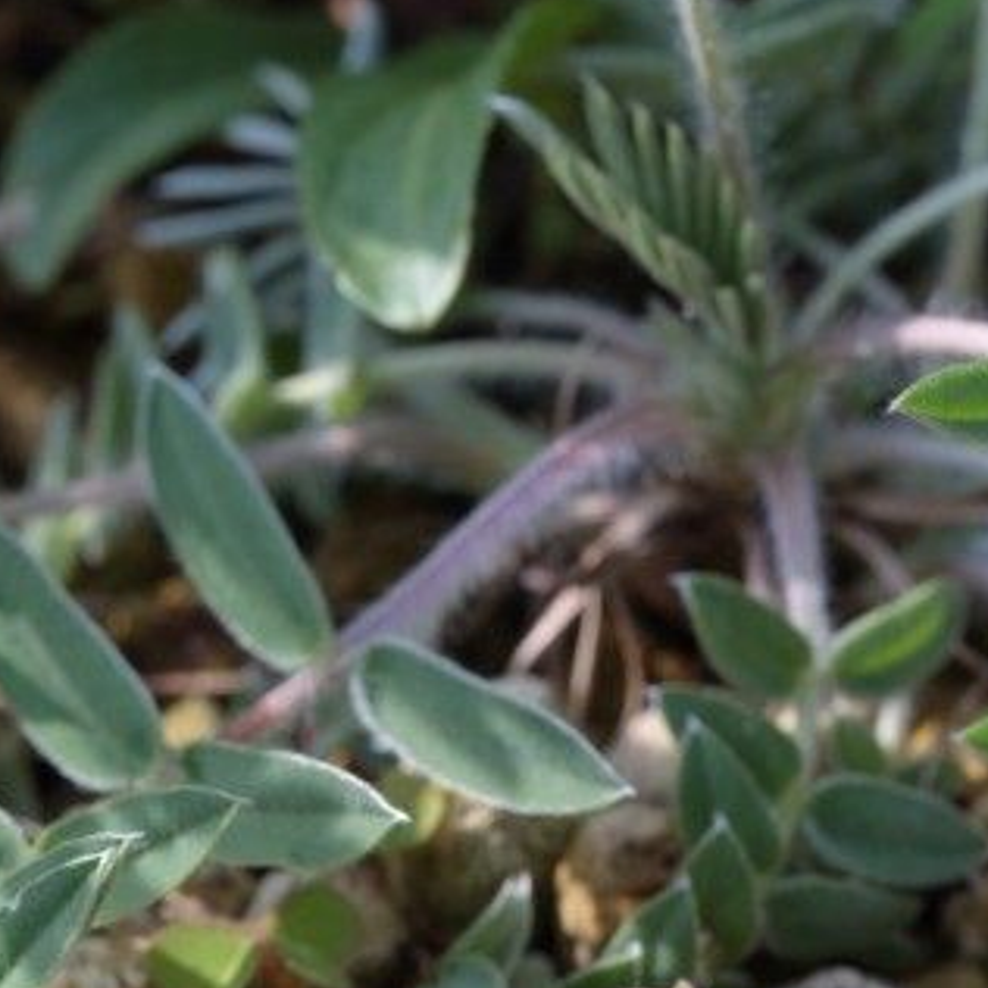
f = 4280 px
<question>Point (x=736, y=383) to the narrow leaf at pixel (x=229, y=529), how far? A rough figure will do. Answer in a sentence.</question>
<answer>The distance separating point (x=736, y=383) and the narrow leaf at pixel (x=229, y=529) is roughly 4 centimetres.</answer>
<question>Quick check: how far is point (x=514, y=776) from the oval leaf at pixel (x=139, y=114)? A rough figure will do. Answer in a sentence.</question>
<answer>The distance separating point (x=514, y=776) and the oval leaf at pixel (x=139, y=114) is roughly 9 centimetres.</answer>
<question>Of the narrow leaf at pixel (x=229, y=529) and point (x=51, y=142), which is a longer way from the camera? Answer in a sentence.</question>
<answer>Checking the narrow leaf at pixel (x=229, y=529) against point (x=51, y=142), the farther from the camera turns out to be point (x=51, y=142).</answer>
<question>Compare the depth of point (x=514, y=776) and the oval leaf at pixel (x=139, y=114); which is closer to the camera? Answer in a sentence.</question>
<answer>Measured from the camera, the closer of point (x=514, y=776) and the oval leaf at pixel (x=139, y=114) is point (x=514, y=776).</answer>
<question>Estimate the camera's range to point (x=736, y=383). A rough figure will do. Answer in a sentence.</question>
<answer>The distance between the lens and point (x=736, y=383) is 27 centimetres.</answer>
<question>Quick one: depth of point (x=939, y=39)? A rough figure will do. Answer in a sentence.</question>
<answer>Relative to the camera, point (x=939, y=39) sits at a depth of 29 centimetres.</answer>
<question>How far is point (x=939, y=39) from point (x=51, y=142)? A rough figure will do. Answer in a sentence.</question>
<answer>distance from point (x=939, y=39) to point (x=51, y=142) is roughly 7 centimetres</answer>
